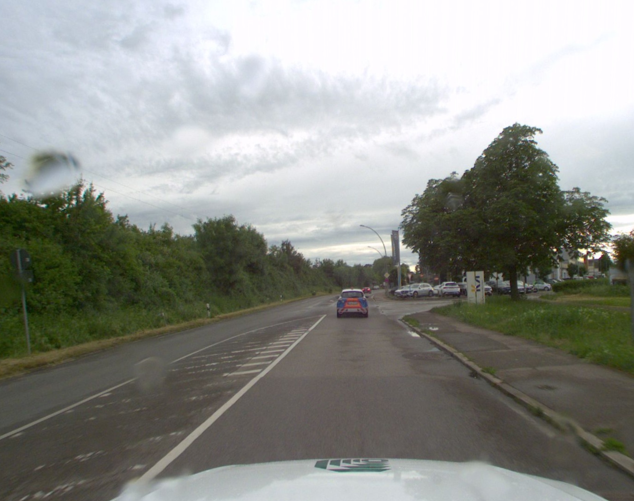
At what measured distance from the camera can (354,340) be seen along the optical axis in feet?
42.0

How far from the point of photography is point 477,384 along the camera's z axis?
679 cm

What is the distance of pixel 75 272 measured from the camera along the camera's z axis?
2098cm

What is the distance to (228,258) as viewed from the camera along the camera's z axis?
4215 centimetres

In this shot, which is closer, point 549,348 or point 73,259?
point 549,348

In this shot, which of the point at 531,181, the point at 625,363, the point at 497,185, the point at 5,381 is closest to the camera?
the point at 625,363

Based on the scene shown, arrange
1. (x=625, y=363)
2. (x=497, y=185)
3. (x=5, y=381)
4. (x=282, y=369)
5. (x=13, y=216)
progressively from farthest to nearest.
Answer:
(x=497, y=185), (x=13, y=216), (x=5, y=381), (x=282, y=369), (x=625, y=363)

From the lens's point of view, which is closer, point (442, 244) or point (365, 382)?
point (365, 382)

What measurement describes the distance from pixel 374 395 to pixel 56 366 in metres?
9.28

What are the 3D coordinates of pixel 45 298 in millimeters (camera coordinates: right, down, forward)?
(-10427, 1870, 18117)

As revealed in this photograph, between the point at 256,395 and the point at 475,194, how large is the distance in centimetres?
2268

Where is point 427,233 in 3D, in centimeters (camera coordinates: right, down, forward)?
(657, -97, 2635)

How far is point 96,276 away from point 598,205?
27.0 m

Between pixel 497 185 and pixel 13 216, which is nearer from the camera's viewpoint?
pixel 13 216

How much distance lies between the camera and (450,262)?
29.5 metres

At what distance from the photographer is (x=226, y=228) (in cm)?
4334

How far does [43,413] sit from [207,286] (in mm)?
34294

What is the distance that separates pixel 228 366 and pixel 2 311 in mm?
11073

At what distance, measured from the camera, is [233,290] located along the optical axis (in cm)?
4488

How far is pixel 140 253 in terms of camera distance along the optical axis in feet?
108

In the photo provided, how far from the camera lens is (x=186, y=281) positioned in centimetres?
3389

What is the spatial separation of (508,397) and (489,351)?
11.4ft

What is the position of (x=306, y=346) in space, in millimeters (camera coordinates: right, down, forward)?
(-251, 2553, 12015)
